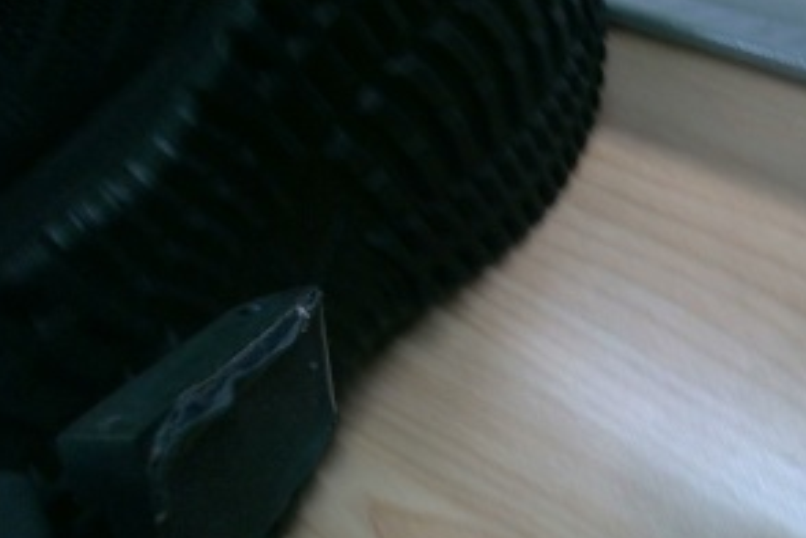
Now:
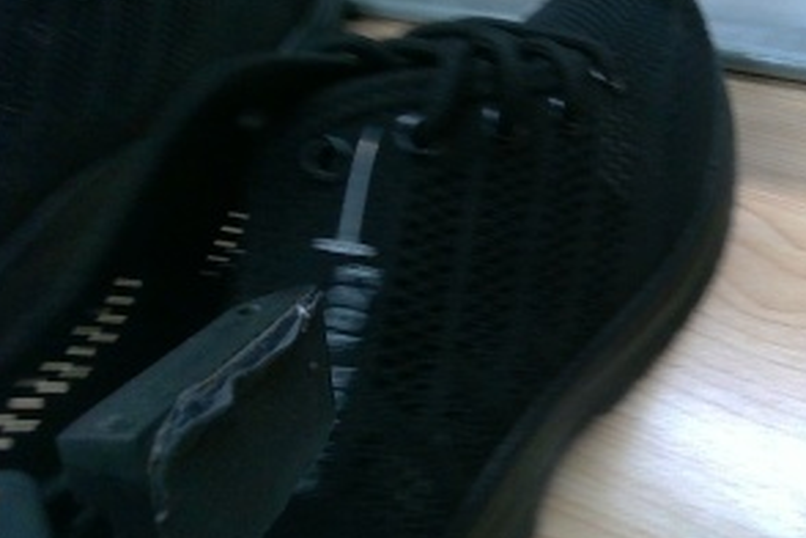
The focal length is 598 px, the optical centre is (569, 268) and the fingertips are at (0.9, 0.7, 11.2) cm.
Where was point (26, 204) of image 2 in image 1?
[14, 157]
